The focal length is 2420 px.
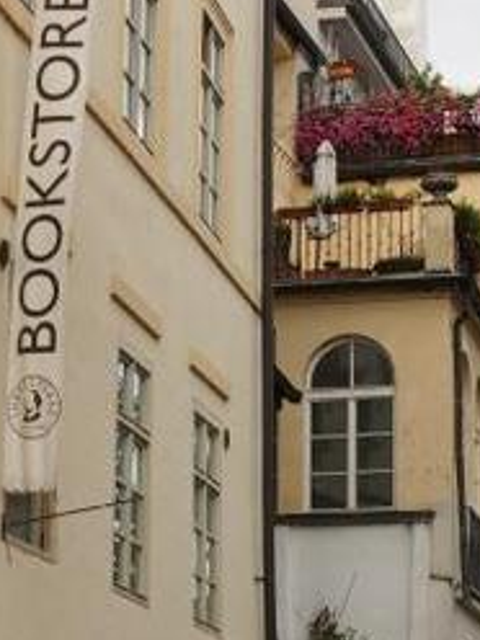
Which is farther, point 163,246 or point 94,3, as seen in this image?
point 163,246

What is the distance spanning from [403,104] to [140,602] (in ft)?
73.7

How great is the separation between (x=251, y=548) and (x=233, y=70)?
13.4ft

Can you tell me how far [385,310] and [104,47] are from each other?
46.3ft

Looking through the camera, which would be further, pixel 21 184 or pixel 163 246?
pixel 163 246

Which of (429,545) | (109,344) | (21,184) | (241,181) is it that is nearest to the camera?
(21,184)

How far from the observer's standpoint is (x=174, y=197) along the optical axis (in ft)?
60.0

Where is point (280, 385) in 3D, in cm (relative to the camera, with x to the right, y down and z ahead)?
(42, 68, 2509)

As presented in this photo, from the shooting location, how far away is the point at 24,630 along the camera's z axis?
1394cm

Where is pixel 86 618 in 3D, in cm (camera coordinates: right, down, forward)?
(-98, 189, 1527)

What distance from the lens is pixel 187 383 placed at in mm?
18587

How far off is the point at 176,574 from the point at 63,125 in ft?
16.7

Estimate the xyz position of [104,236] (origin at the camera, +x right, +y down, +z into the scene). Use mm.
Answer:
(-915, -565, 16357)

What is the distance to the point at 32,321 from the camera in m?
13.6

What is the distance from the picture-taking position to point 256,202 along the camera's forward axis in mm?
21471

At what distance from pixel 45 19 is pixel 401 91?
25902mm

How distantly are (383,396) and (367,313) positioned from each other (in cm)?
107

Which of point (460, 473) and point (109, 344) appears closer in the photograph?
point (109, 344)

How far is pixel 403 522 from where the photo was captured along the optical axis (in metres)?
29.2

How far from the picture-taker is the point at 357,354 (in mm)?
30499

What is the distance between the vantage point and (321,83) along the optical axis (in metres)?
39.6

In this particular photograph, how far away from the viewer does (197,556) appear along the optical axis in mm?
18822

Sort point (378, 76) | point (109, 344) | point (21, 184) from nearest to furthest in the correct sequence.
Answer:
point (21, 184) < point (109, 344) < point (378, 76)
